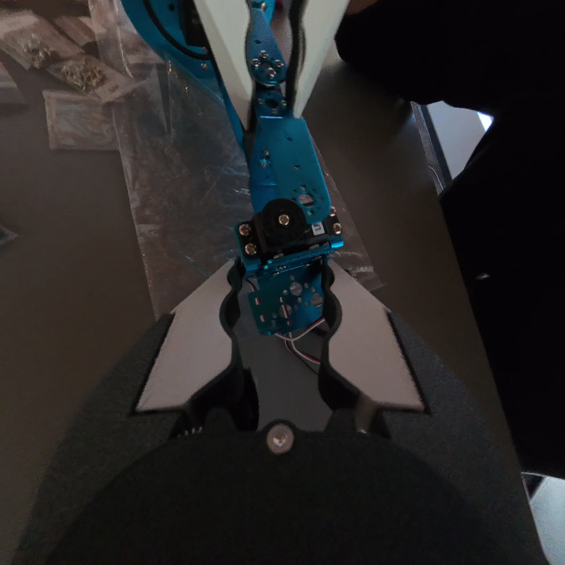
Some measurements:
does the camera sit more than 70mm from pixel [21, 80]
yes
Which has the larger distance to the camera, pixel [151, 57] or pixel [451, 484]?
pixel [151, 57]
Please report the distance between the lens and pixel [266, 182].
160mm
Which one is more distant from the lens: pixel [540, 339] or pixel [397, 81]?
pixel [397, 81]
